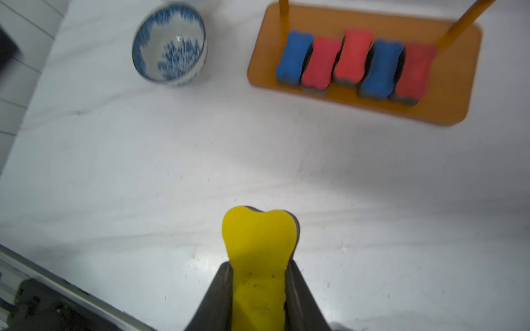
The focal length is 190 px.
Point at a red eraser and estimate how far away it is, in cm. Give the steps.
Pixel: (348, 72)
Endpoints: (346, 83), (359, 30)
Size in pixels = sqrt((359 - 346)^2 + (83 - 30)^2) = 55 px
Physical size: about 7.8 cm
Distance = focal length * physical size / size in pixels = 190 * 7.8 / 55 = 26.9 cm
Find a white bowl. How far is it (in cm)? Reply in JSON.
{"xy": [170, 46], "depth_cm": 31.8}
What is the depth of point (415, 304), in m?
0.23
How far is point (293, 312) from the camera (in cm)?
6.6
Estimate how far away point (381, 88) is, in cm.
24.5
